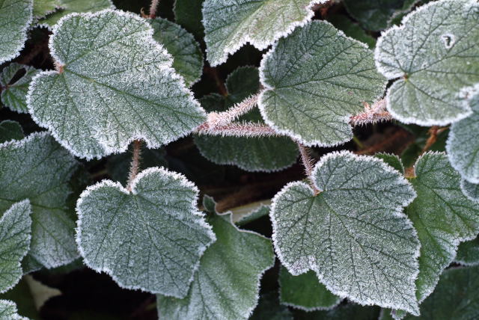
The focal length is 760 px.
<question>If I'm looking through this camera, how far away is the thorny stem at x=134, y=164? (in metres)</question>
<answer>0.324 metres</answer>
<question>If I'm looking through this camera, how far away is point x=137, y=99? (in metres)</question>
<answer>0.303 metres</answer>
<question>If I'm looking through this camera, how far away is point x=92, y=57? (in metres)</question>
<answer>0.306 metres</answer>
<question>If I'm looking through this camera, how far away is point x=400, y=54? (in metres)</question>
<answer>0.283 metres</answer>
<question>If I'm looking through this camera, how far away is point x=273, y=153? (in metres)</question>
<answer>0.357 metres</answer>
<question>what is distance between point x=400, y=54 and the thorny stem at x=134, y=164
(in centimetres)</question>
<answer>11.9 centimetres</answer>
